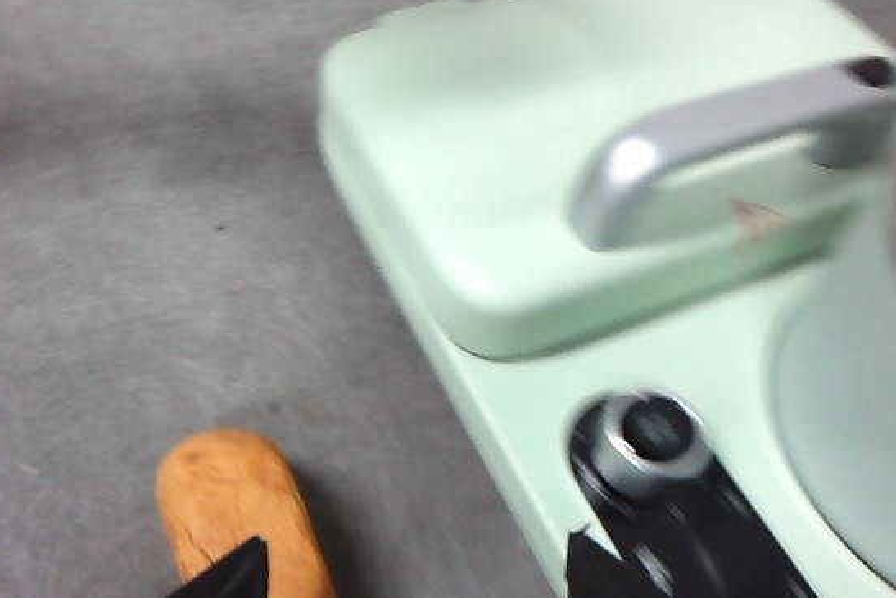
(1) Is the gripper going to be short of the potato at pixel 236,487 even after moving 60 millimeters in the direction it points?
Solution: Yes
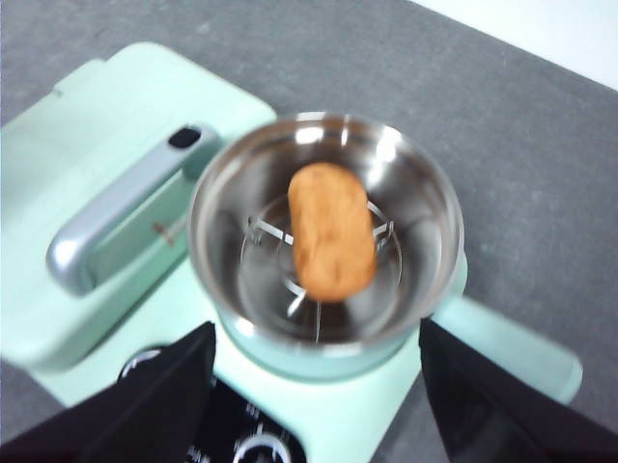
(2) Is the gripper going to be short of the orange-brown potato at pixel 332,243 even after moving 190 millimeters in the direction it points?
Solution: No
